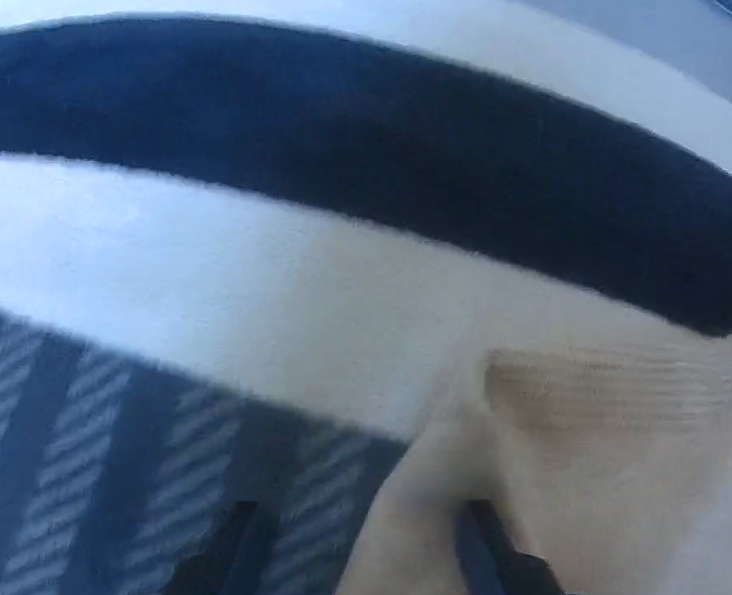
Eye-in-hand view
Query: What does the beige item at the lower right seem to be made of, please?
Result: Soft knitted fabric
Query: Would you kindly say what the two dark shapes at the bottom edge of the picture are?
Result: The gripper's fingers
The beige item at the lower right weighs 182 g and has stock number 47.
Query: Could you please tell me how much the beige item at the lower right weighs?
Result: The beige item weighs 182 g.
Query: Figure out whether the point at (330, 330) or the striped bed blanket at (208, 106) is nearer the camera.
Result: The point at (330, 330)
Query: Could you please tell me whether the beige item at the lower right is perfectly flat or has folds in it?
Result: The beige item has folds in it.
